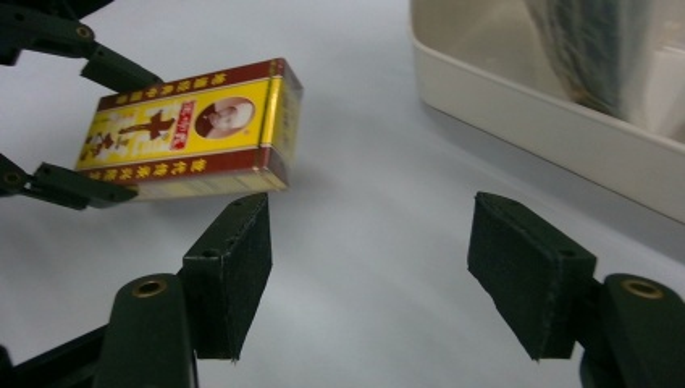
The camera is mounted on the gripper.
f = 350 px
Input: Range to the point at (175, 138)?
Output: 16.6 cm
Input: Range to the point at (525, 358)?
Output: 14.8 cm
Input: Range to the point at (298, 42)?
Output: 29.8 cm
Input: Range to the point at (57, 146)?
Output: 26.7 cm
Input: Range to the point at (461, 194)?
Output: 19.5 cm
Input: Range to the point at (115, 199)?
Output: 16.7 cm
